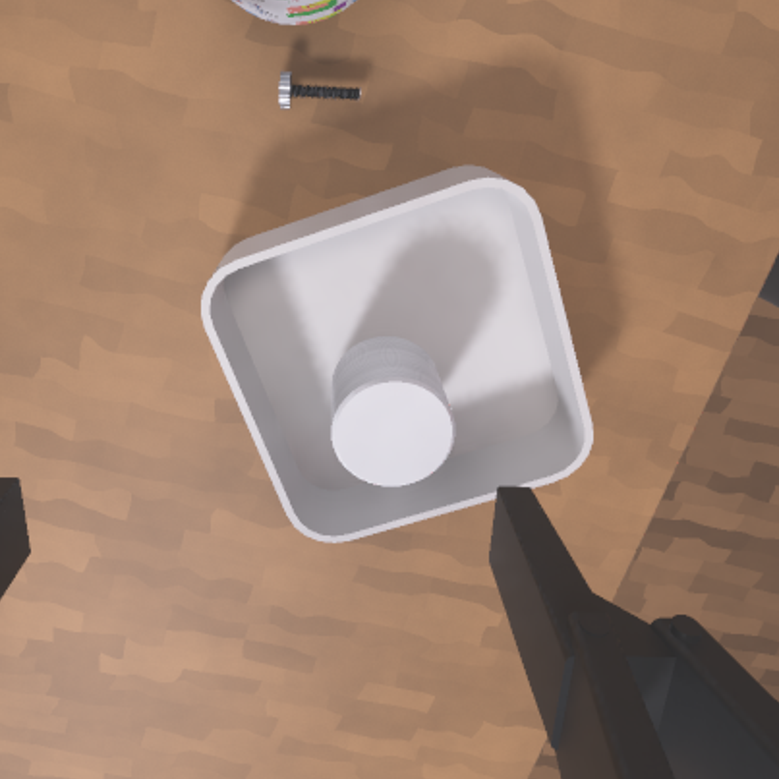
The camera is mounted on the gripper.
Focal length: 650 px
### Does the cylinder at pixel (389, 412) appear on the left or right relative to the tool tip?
Right.

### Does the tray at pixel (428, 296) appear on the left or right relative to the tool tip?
Right.

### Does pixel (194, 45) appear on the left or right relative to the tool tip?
Left.

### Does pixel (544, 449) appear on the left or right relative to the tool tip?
Right.

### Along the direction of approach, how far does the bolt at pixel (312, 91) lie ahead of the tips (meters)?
Around 0.146 m forward.

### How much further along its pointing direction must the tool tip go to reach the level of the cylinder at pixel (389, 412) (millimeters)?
Estimated 107 mm.

